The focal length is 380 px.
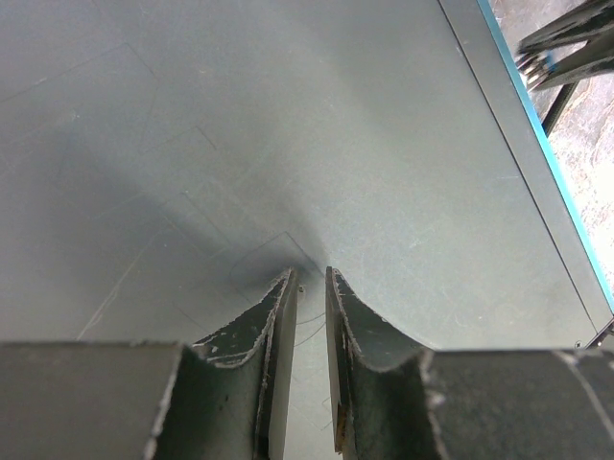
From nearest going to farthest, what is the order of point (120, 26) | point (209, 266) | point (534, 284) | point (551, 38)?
point (120, 26)
point (209, 266)
point (551, 38)
point (534, 284)

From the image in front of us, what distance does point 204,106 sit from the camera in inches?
5.01

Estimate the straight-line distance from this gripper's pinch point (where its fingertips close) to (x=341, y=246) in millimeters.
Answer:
19

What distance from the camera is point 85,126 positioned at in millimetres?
118

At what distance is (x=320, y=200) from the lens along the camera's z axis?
0.486ft

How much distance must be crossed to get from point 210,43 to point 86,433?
0.124 meters

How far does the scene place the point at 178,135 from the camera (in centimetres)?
12.7

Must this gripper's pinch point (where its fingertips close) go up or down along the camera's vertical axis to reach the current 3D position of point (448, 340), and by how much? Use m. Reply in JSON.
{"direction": "down", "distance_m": 0.036}

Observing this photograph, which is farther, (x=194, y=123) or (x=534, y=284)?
(x=534, y=284)

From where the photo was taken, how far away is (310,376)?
0.552ft

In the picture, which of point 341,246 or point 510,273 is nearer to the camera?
point 341,246

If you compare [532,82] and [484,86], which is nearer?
[484,86]

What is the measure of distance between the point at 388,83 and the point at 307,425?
0.154 metres

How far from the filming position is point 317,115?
0.139m

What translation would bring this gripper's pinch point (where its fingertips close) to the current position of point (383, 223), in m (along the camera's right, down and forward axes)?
(0.032, -0.022, 0.010)

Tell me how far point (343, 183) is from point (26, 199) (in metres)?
0.109

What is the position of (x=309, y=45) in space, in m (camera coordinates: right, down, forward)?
(-0.001, -0.066, 0.133)

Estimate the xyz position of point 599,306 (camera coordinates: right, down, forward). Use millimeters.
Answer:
(165, 43, 214)

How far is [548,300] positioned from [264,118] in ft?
0.579

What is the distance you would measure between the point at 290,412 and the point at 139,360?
0.507 feet

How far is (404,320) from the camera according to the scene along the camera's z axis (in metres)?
0.176

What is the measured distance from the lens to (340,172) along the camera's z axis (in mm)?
147

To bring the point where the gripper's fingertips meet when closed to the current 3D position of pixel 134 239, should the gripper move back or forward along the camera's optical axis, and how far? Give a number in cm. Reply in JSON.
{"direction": "back", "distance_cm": 1.8}

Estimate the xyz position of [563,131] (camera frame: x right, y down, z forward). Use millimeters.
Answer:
(165, -66, 244)

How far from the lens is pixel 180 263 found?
0.138m

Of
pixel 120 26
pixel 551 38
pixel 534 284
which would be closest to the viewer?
pixel 120 26

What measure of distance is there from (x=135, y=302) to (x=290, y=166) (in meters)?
0.076
